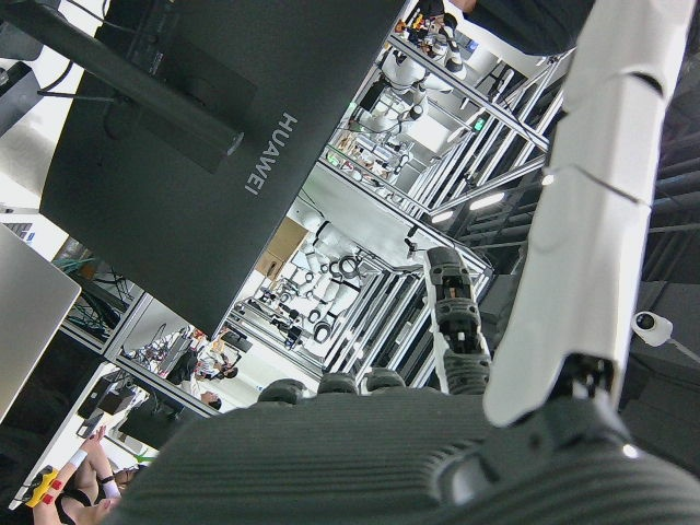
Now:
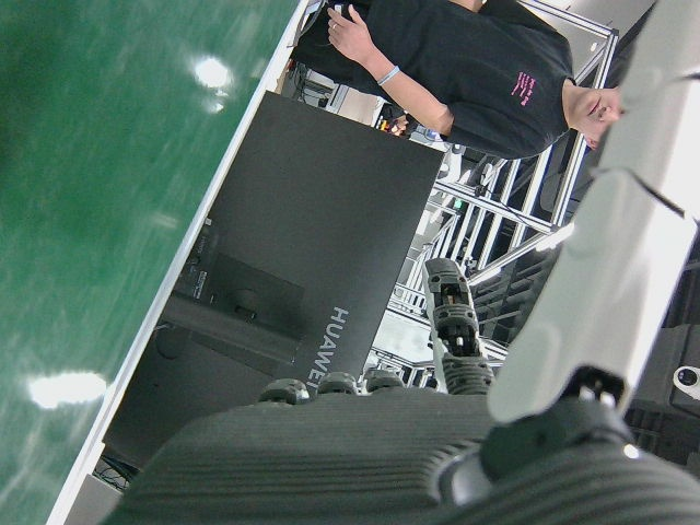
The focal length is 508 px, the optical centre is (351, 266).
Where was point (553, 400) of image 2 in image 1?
on the gripper
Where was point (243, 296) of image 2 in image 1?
[195, 86]
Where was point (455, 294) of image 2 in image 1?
moved
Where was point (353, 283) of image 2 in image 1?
[307, 91]
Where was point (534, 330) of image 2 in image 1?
on the gripper
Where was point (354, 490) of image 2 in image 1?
on the gripper
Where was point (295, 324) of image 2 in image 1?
[243, 124]
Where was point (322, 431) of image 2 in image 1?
on the gripper
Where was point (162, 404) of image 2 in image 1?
[103, 184]
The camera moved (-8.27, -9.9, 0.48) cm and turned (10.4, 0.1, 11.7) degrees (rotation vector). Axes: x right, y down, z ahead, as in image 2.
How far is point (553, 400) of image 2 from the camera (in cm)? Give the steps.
Same point in image 1: it moves with the camera, so can't triangulate
Estimated depth ≈ 7.0 cm
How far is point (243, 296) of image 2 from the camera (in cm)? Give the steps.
Same point in image 1: (195, 86)
Lens distortion: small
Corrected for the turn = (195, 86) rotated by (-10.4, -0.1, -11.7) degrees = (177, 217)
Disparity in y = 217 − 296 = -79 px
Pixels from centre = 217 − 266 = -49 px
Depth = (focal length × move down − pixels from centre × move ahead) / disparity = (508 × (-9.9) − (-49) × 0.48) / (-79) = (-5029.2 − (-23.52)) / (-79) = -5005.68 / (-79) = 63.4 cm
